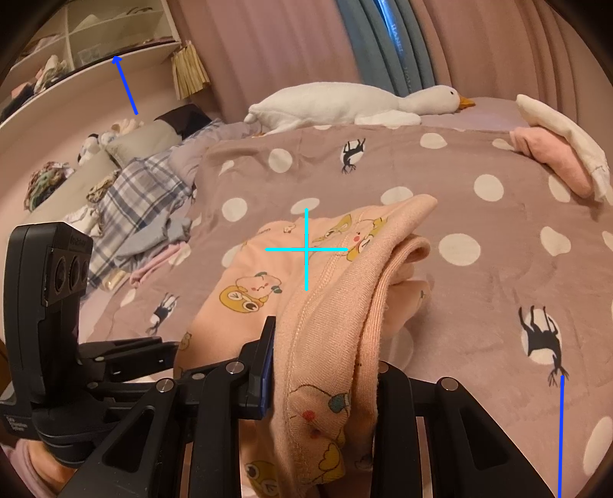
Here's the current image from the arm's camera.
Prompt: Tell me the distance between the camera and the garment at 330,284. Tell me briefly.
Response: Somewhere near 9.8 centimeters.

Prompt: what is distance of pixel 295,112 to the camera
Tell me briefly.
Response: Close to 60.6 centimeters.

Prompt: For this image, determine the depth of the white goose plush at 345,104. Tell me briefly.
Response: Approximately 58.0 centimeters.

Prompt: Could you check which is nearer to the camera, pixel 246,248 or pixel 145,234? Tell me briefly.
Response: Pixel 246,248, by the look of it.

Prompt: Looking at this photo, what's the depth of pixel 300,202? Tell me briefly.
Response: Pixel 300,202 sits about 52.5 centimeters away.

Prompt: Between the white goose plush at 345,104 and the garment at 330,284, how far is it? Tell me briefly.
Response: Best guess: 69.0 centimeters.

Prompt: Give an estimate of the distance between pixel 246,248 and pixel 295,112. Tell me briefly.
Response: Somewhere around 58.3 centimeters.

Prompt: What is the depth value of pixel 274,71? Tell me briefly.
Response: Its depth is about 103.7 centimeters.

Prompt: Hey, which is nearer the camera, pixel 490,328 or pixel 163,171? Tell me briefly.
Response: I'd say pixel 490,328.

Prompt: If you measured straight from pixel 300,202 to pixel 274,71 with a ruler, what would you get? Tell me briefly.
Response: Roughly 111.9 centimeters in a straight line.

